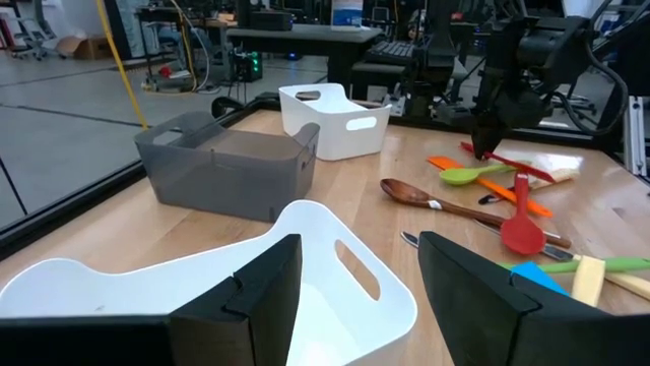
What's the depth to the surface at [570, 179]? I need it in centimetres.

Around 51.4 cm

Depth check: is the surface at [517, 134] in front of the surface at [278, 205] from the camera's point of view? (Y/N)

N

Give me the depth of the surface at [412, 197]. I need it in centimetres.

Around 42.1 cm

